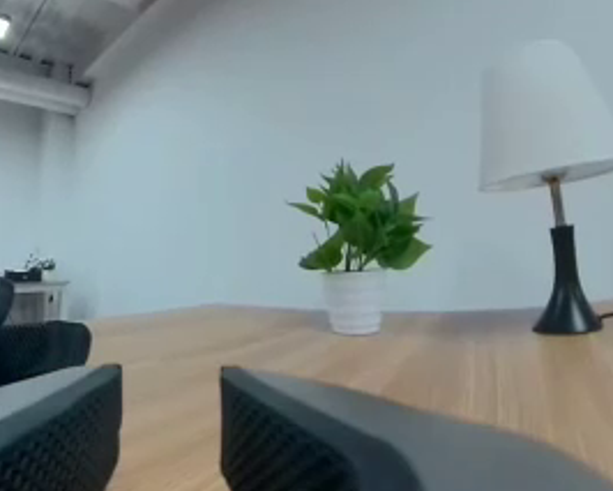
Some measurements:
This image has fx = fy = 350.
Q1. Less than 2 inches between the lens and pixel (243, 452)?
A1. No.

Q2. please estimate depth for pixel (328, 12)
Report lengths in inches. Digits only.
A2. 52.5

Q3. Distance of pixel (457, 257) from camera < 21 inches?
A3. No.

Q4. Please estimate how far pixel (178, 300) lies from pixel (457, 257). Report lengths in inches. Digits only.
A4. 52.6

Q5. I want to know how far pixel (130, 194) is from pixel (266, 409). Report lengths in inches. Digits only.
A5. 89.8

Q6. If I'm looking through this camera, how far away is pixel (130, 194)? Report lengths in inches. Digits only.
A6. 80.6

Q7. Give me the range from the camera to pixel (266, 409). Report lengths in inches. Digits only.
A7. 3.6

Q8. Check: pixel (178, 300) nearer than 29 inches to camera?
A8. No.

